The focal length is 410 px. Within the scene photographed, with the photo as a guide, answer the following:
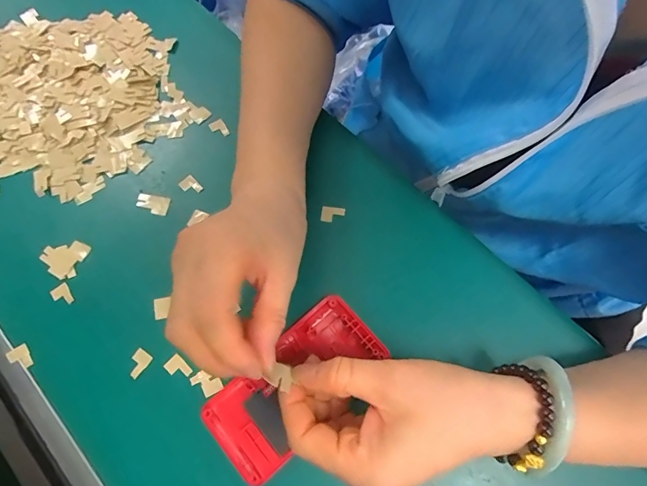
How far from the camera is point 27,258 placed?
0.310 m

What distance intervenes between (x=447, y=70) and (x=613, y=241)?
6.66 inches

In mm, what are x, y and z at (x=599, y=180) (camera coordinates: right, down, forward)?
(156, -35, 231)

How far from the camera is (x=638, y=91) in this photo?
167 mm

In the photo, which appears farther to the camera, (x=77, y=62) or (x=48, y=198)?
(x=77, y=62)

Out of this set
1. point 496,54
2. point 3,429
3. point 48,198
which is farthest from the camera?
point 48,198

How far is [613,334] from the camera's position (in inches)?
18.51

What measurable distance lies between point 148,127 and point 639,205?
0.361m

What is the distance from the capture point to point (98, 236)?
320mm

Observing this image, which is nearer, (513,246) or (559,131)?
(559,131)

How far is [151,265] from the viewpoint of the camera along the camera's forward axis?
1.034 feet

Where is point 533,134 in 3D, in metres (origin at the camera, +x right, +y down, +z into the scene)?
(0.109, -0.056, 0.213)

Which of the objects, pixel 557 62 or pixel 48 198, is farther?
pixel 48 198

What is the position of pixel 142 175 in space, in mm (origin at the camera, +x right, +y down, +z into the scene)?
(-152, -56, 339)

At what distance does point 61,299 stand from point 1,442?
0.106 m

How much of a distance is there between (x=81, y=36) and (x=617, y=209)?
0.459 meters

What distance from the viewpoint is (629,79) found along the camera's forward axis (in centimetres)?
17.3

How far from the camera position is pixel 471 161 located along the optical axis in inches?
9.41

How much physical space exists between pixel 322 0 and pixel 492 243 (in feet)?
0.785

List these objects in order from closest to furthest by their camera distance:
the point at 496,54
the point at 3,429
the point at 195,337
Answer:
the point at 195,337, the point at 496,54, the point at 3,429

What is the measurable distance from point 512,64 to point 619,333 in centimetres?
39.5

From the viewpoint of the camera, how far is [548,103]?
0.213 metres

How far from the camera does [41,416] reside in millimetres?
278
